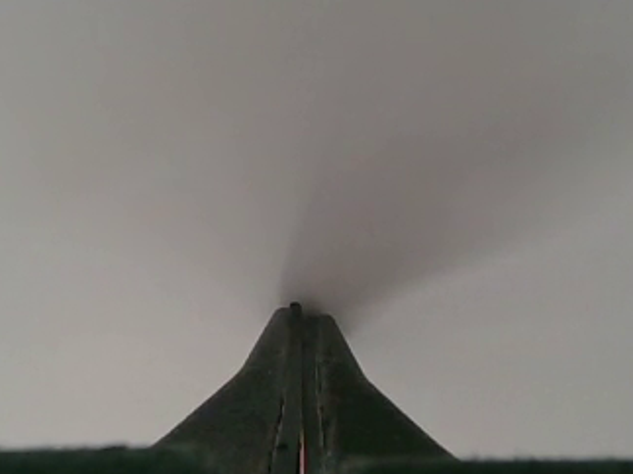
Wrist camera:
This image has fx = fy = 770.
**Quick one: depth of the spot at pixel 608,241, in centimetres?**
13

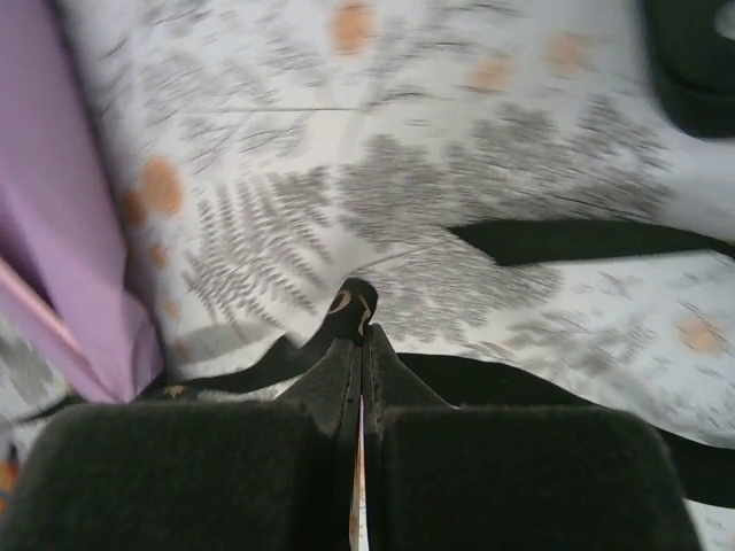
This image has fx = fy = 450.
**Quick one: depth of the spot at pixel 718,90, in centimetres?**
12

